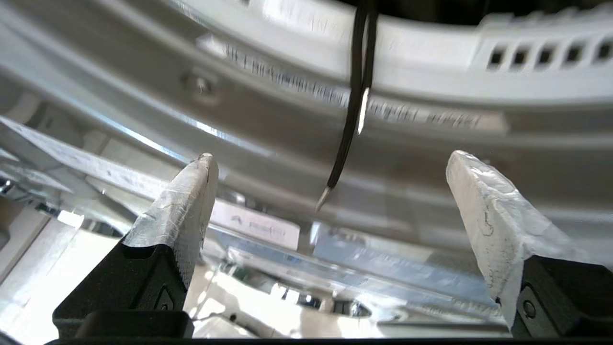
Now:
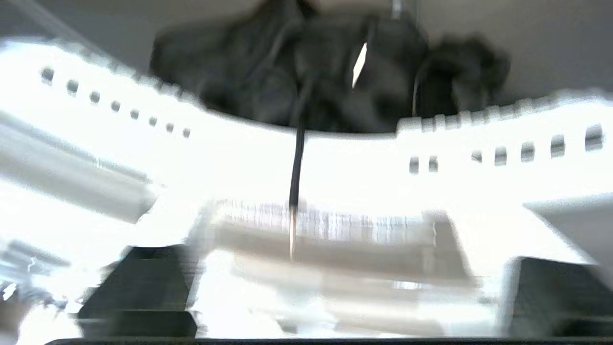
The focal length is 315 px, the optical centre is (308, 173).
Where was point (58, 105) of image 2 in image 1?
out of view
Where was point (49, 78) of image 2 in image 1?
out of view
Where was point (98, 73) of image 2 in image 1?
out of view
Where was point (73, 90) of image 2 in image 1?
out of view
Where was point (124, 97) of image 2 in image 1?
out of view
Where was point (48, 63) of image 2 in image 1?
out of view
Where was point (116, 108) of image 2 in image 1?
out of view
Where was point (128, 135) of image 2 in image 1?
out of view
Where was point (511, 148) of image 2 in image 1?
out of view
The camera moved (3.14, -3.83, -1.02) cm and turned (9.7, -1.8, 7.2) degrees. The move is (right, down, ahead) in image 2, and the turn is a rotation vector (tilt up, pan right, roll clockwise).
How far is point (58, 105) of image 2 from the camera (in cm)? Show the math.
In image 1: out of view, so can't triangulate
Estimated depth ≈ 12.5 cm
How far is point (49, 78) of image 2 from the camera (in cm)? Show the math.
In image 1: out of view, so can't triangulate
Estimated depth ≈ 12.5 cm
